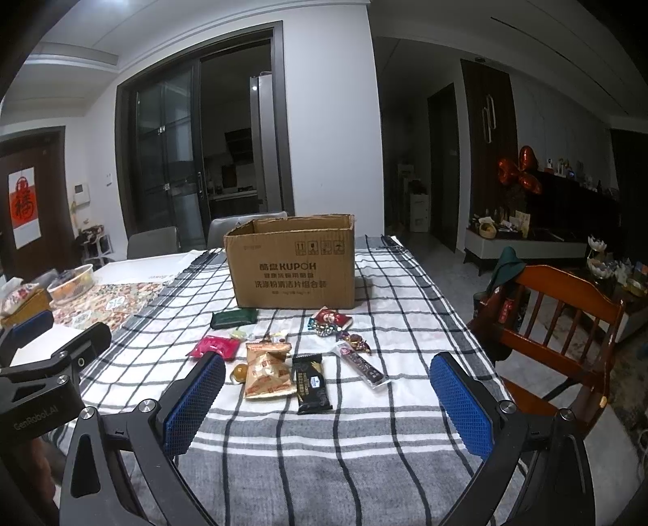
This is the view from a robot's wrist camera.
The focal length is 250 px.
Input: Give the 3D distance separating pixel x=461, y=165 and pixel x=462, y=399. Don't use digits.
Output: Two hundred ninety-five centimetres
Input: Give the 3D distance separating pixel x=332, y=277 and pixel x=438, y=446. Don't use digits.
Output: Thirty-one centimetres
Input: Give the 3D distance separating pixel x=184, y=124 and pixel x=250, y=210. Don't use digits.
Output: Two hundred ten centimetres
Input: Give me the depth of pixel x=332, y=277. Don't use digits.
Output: Forty-three centimetres
